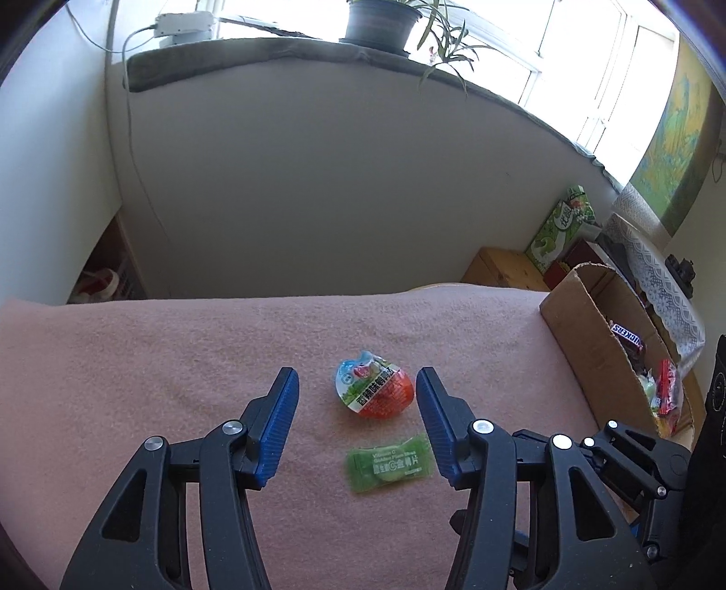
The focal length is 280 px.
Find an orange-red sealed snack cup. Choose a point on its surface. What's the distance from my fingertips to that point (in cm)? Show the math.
Where the fingertips would meet: pixel (357, 374), depth ≈ 13.1 cm
Orange-red sealed snack cup: pixel (376, 390), depth ≈ 15.0 cm
Forward = object depth − fingertip depth = 15.0 − 13.1 = 1.9 cm
Right of the fingertips ≈ 1.0 cm
Down from the fingertips ≈ 1.4 cm
Distance = √(forward² + right² + down²) = √(1.9² + 1.0² + 1.4²) = 2.6 cm
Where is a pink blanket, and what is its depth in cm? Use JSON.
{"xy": [135, 363], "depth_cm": 13.4}
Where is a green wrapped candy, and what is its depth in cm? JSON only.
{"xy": [389, 462], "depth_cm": 13.3}
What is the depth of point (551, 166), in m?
0.585
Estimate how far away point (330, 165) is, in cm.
49.7
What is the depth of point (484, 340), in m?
0.210
